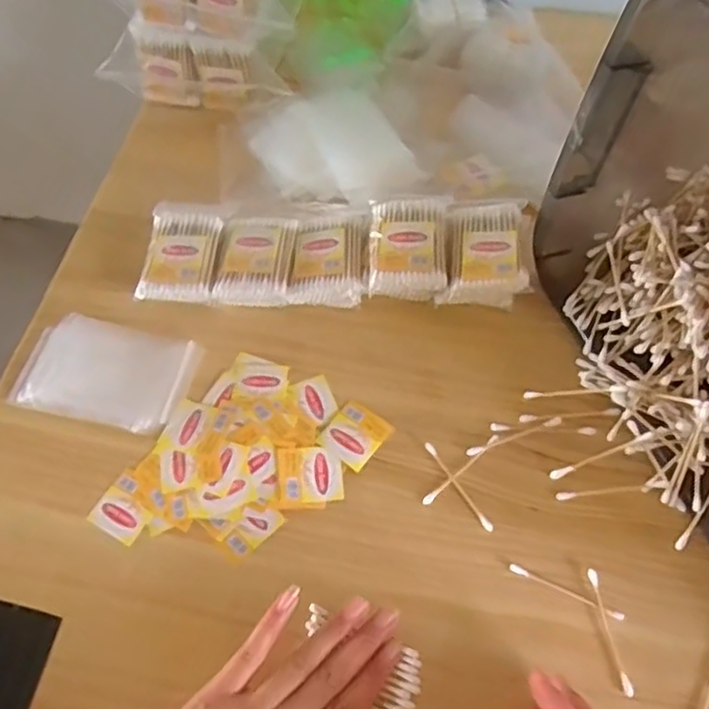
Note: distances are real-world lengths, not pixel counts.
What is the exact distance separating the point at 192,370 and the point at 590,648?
12.83 inches

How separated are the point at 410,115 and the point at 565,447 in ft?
1.099

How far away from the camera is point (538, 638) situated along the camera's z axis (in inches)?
16.37

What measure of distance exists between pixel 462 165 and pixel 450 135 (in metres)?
0.035

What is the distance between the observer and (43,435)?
1.600 feet

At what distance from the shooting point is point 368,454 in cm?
48.1

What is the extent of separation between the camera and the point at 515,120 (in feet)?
1.996

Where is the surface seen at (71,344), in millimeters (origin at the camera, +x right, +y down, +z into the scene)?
(-214, -8, 519)

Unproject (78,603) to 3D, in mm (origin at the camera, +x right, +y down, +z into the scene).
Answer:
(-176, 159, 437)

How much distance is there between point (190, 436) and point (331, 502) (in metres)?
0.113

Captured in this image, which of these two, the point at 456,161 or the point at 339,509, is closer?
the point at 339,509

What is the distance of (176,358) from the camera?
511 mm

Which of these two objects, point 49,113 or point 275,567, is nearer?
point 275,567

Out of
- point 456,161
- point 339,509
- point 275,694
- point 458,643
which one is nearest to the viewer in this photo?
point 275,694

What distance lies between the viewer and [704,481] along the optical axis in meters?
0.442

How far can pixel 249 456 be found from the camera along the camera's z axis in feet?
1.563

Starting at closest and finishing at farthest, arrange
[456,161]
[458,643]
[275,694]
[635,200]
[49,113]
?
1. [275,694]
2. [458,643]
3. [635,200]
4. [456,161]
5. [49,113]

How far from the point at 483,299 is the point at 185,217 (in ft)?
0.807

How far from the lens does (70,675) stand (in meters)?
0.419

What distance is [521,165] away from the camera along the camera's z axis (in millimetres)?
588

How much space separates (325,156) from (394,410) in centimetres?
23.9

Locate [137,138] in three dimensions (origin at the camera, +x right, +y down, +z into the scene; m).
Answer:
(-0.203, -0.202, 0.640)

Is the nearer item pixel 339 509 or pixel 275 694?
pixel 275 694
